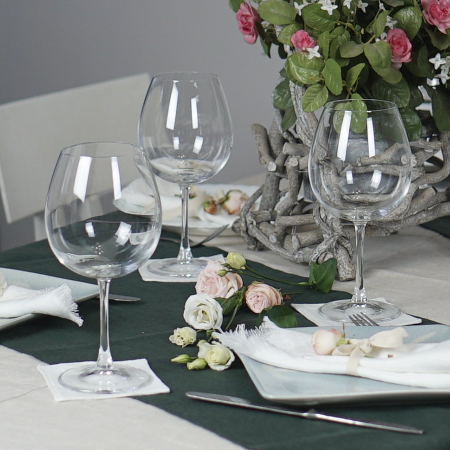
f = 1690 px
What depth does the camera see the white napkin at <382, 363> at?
around 4.8 feet

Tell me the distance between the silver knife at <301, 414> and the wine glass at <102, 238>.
around 0.7 feet

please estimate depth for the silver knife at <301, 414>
around 4.6 feet

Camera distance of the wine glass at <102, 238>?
around 4.7 feet

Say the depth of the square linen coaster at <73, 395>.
around 4.7 feet

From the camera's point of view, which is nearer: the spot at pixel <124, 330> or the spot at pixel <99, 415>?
the spot at pixel <99, 415>

